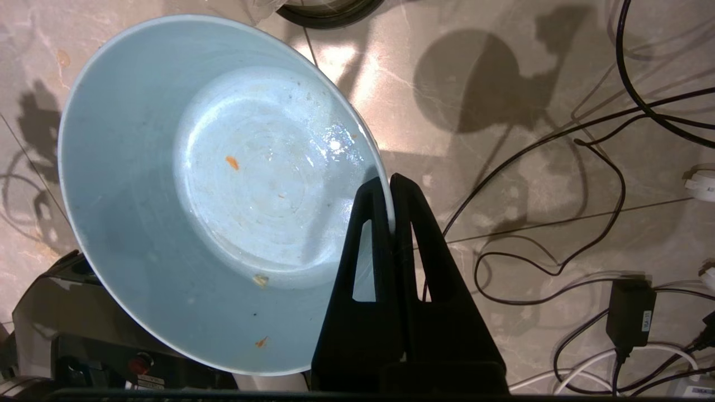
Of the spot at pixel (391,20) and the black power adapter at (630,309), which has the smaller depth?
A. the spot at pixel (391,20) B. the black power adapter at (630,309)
A.
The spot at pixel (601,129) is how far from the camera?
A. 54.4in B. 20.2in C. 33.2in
B.
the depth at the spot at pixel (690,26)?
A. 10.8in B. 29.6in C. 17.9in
C.
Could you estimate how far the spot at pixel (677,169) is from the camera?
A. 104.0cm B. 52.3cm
B.
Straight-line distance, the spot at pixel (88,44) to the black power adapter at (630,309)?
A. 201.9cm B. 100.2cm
B.
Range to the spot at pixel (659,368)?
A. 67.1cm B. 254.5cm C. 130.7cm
A.
